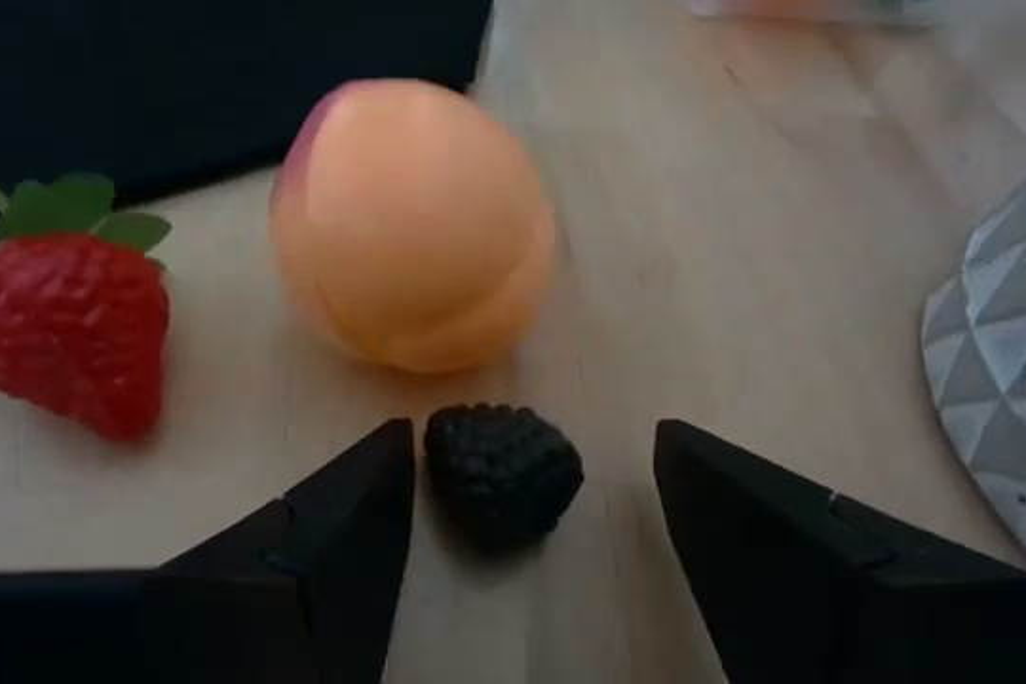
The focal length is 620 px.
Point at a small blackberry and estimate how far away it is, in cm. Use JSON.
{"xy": [502, 472], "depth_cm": 9.4}
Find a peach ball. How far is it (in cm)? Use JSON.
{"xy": [413, 221], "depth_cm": 9.2}
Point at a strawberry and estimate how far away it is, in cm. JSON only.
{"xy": [54, 329], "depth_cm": 9.4}
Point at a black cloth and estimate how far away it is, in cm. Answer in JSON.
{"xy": [158, 78], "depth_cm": 16.4}
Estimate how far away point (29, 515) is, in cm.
10.0
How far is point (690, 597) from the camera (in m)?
0.105
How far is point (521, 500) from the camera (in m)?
0.094
